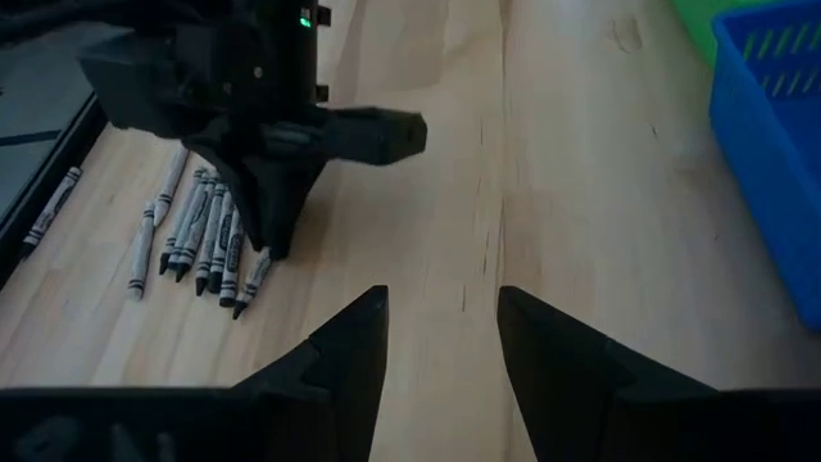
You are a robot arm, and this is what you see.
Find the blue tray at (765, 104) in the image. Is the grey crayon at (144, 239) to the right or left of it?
Left.
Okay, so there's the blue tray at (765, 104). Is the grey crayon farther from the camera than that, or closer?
Farther.
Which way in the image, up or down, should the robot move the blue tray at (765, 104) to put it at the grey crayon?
Down.
